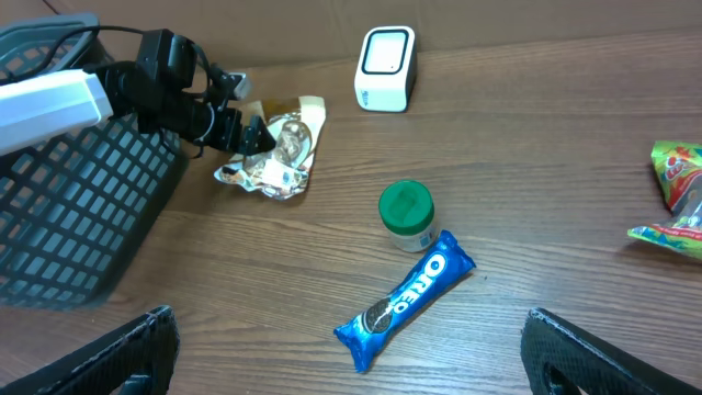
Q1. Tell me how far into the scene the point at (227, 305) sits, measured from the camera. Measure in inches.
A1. 20.7in

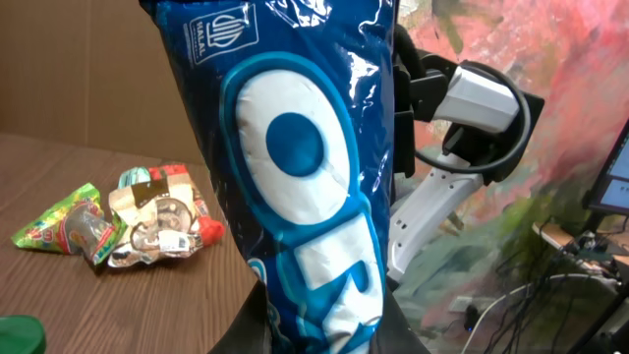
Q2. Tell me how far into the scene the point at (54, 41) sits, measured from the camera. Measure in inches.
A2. 28.2in

